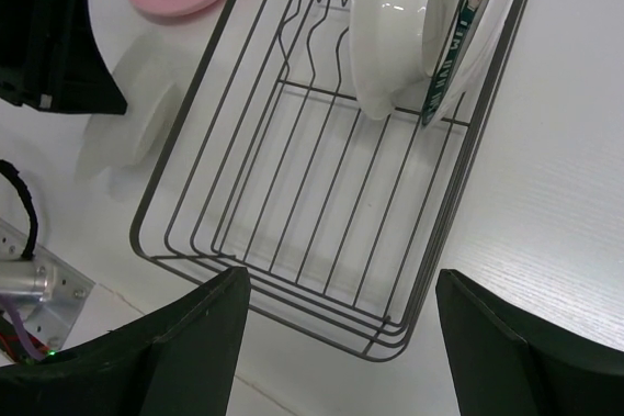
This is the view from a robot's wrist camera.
end effector lateral offset to the rack at pixel 251,233 - 4 in to the left.
the rack at pixel 251,233 approach depth from fingertips - 8 in.
